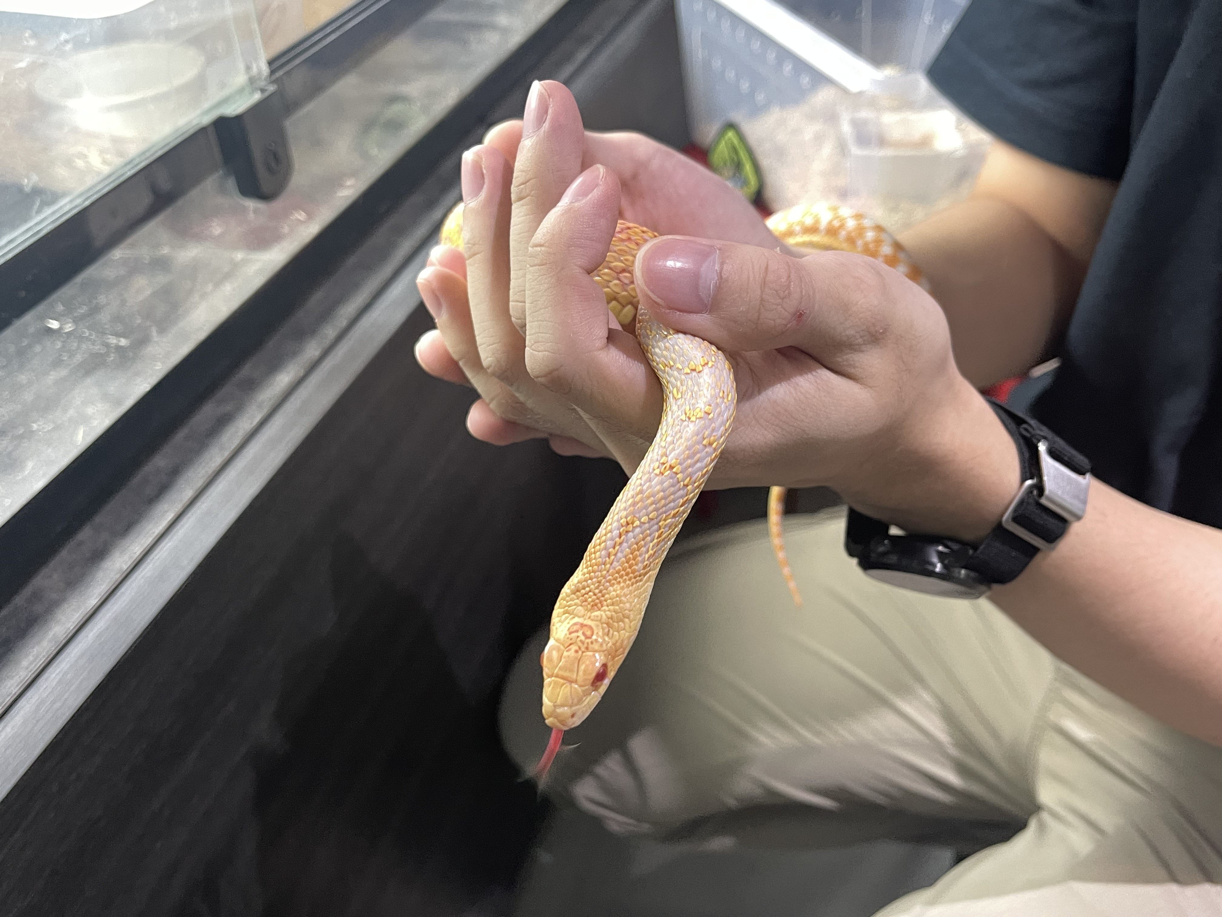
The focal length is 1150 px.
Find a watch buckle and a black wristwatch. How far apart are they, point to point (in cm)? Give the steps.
Watch buckle: pixel (1051, 497), depth ≈ 32.2 cm
Black wristwatch: pixel (1006, 541), depth ≈ 32.8 cm
Offset in the image plane ≈ 1.6 cm
Depth offset = 32.8 − 32.2 = 0.6 cm
Total distance = √(offset in the image plane² + depth offset²) = √(1.6² + 0.6²) = 1.7 cm
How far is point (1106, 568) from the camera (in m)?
0.33
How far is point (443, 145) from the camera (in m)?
0.43
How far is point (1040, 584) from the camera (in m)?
0.34
